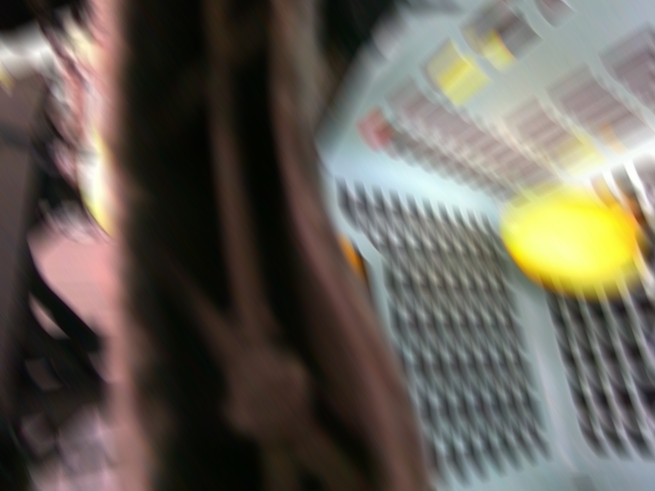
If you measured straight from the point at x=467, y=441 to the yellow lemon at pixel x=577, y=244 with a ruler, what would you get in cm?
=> 13.9 centimeters
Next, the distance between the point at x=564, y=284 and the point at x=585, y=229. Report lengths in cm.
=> 3.9 centimeters
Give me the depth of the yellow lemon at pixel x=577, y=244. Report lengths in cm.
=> 25.1 centimeters
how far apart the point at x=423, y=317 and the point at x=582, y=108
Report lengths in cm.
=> 16.1 centimeters
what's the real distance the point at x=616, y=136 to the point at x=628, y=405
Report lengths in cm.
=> 17.4 centimeters
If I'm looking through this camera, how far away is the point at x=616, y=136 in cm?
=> 27.3 centimeters
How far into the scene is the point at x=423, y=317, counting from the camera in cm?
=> 26.7 centimeters
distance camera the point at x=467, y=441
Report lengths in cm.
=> 24.9 centimeters
